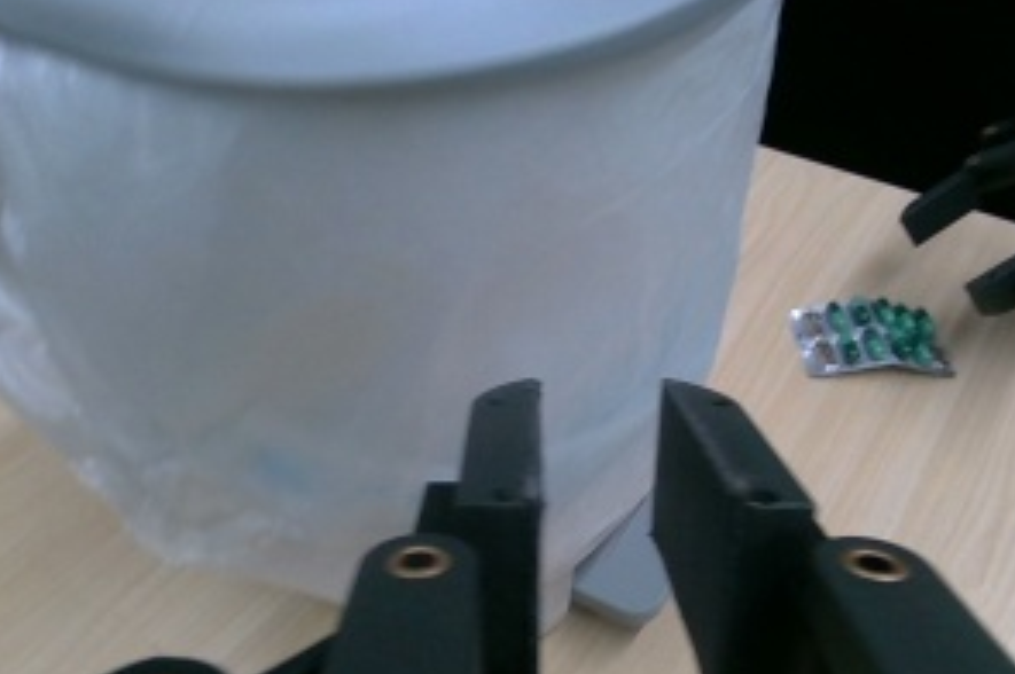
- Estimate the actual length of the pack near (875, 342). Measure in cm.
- about 7.6 centimetres
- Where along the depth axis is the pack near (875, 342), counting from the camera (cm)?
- about 41.2 centimetres
